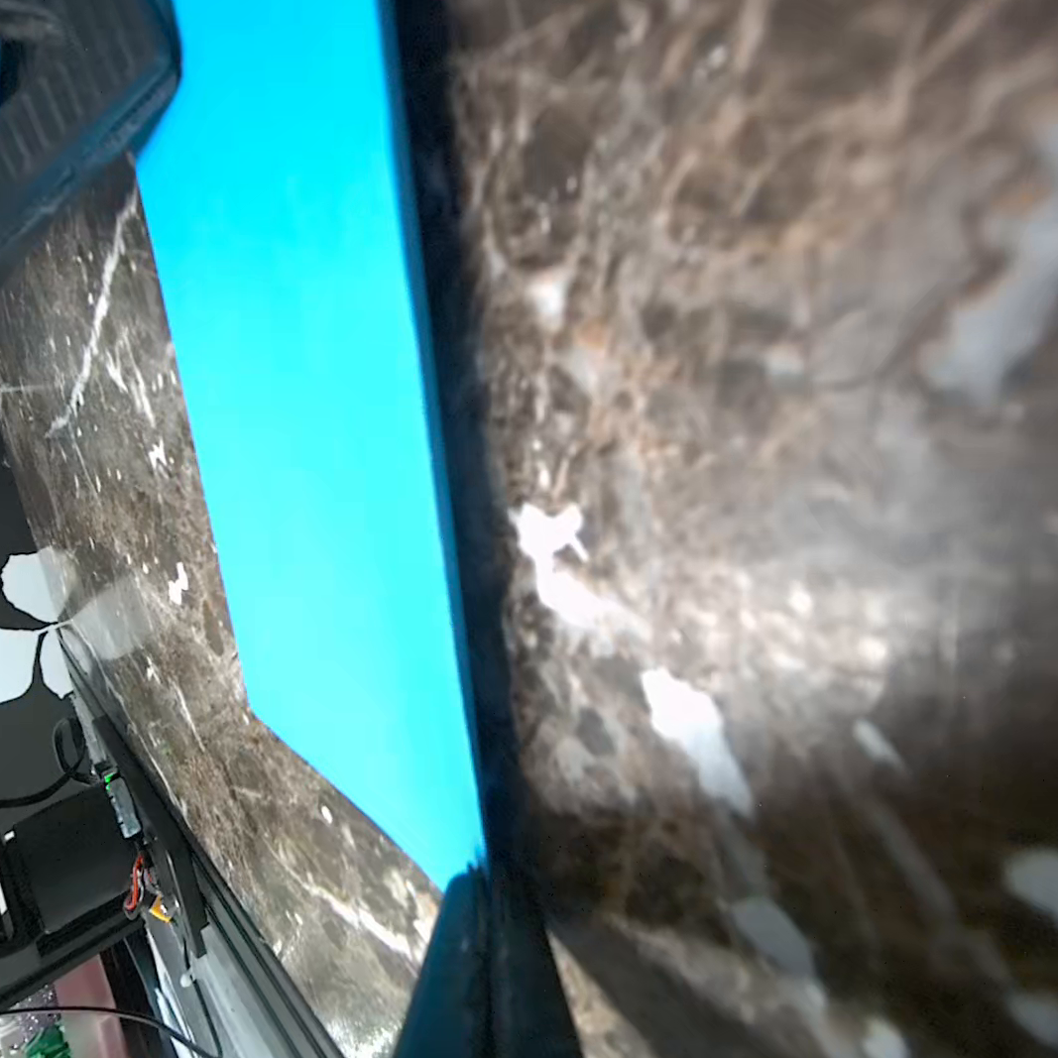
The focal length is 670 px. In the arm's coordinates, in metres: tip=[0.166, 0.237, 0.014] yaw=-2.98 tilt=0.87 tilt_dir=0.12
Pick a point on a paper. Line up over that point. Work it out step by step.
Paper: at (314, 362)
Spot straight below the gripper: (520, 861)
Gap right in the image ~ -0.037 m
Gap up in the image ~ 0.064 m
Image right, in the arm's axes = (cos(yaw), sin(yaw)) = (cos(-2.98), sin(-2.98)) = (-0.987, -0.161)
Image up, in the arm's axes = (-sin(yaw), cos(yaw)) = (0.161, -0.987)
Move = gap right * image right + gap up * image up = -0.037 * (-0.987, -0.161) + 0.064 * (0.161, -0.987) = (0.047, -0.057) m
New position = tip + move = (0.166, 0.237) + (0.047, -0.057) = (0.213, 0.180) m
Length of the move = sqrt(0.047**2 + (-0.057)**2) = 0.074 m
Lined up before moving (within 0.02 m)? 0.074 >= 0.02, so no
